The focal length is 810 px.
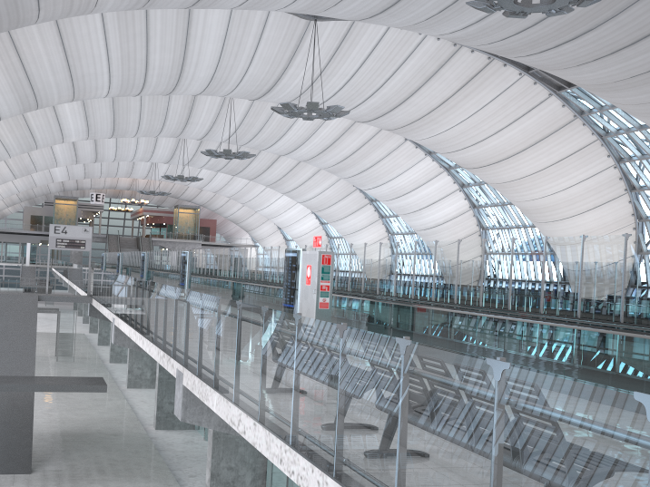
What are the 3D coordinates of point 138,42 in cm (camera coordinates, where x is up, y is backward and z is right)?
(1030, -4091, -954)

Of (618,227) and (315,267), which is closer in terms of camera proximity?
(315,267)

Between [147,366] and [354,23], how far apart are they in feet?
68.0

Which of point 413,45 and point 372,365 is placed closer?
point 372,365

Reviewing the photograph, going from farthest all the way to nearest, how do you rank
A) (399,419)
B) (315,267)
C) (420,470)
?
(315,267), (399,419), (420,470)

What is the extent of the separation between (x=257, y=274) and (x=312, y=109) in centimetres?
1150

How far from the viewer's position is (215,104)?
2390 inches

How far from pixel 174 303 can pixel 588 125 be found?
136 feet

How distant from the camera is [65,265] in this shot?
178ft

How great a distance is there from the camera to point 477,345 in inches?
505

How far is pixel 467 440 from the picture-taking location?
3895 millimetres

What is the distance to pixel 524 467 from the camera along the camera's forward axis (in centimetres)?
345

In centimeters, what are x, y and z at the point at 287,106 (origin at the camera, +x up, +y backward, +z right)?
(668, -3943, -185)

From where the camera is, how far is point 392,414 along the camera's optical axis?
4.68m

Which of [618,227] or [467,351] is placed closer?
[467,351]

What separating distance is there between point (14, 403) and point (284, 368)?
2251 centimetres

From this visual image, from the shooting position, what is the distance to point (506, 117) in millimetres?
48970

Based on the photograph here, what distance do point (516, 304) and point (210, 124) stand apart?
5140 cm

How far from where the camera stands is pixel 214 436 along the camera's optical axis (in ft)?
69.7

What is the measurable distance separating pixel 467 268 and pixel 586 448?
524 inches

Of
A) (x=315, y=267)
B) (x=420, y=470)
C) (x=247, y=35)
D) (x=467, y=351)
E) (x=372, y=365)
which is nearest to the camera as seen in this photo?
(x=420, y=470)

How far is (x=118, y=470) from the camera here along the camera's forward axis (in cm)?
2391

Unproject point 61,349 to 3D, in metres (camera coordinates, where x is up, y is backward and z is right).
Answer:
(-6.45, -47.82, -16.01)
